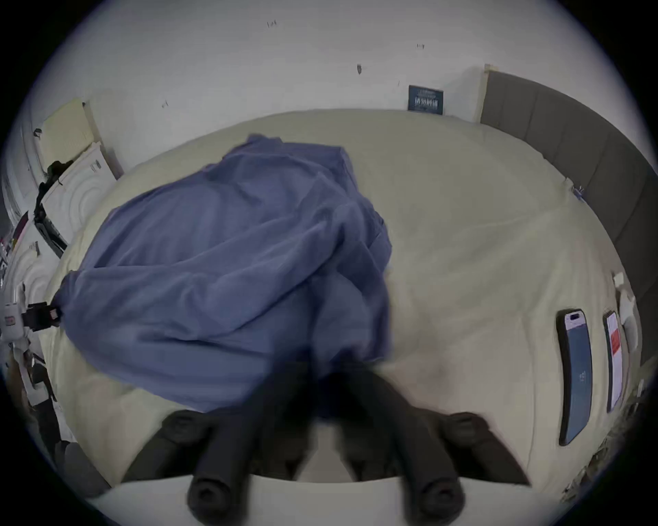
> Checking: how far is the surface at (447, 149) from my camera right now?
10.8 inches
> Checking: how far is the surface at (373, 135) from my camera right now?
12.5 inches
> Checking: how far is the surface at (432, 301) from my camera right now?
4.5 inches
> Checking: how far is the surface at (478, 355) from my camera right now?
3.5 inches
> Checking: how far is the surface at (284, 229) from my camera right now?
6.4 inches
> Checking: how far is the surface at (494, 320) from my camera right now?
3.9 inches
